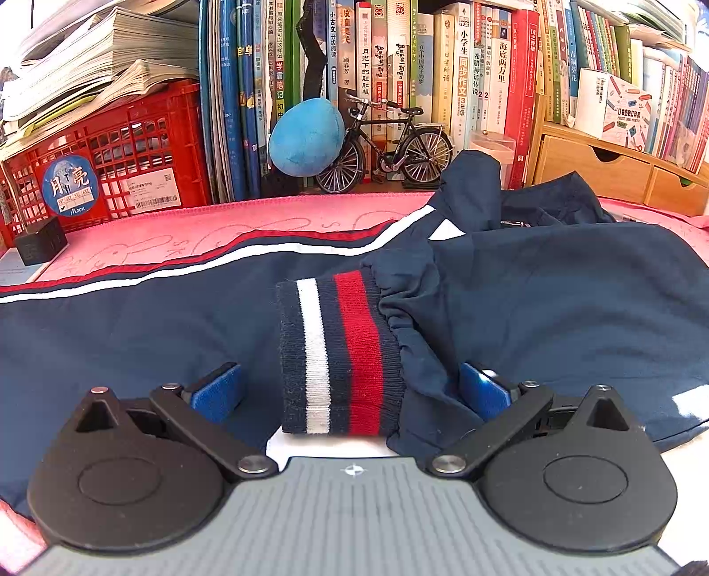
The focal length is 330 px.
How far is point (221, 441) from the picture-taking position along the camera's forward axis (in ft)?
0.217

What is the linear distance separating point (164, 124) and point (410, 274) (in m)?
0.272

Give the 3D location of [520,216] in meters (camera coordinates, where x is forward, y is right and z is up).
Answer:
(0.274, 0.154, 0.066)

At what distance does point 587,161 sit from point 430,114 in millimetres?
215

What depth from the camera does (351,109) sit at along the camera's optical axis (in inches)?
11.98

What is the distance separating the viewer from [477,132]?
336 mm

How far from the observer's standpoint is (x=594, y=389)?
78 millimetres

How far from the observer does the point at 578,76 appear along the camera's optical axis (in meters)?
0.316

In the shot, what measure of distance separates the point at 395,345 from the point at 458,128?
32.1 cm

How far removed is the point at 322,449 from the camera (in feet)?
0.418

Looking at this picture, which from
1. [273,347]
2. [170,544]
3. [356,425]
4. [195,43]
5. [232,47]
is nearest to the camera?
[170,544]

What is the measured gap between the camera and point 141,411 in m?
0.076

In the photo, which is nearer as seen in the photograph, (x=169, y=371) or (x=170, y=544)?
(x=170, y=544)

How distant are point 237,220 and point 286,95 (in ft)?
0.433

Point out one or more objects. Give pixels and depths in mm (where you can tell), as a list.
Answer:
- navy jacket (554, 283): 179 mm
- model bicycle (385, 146): 337 mm
- pink rabbit-print towel (222, 231): 274 mm
- blue plush (306, 138): 265 mm
- black box (40, 241)
- red crate (111, 163): 261 mm

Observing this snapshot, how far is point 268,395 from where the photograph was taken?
0.141m

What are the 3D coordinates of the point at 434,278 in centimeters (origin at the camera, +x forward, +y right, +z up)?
(14.8, 3.7, 0.4)

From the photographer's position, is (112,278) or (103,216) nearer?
(112,278)
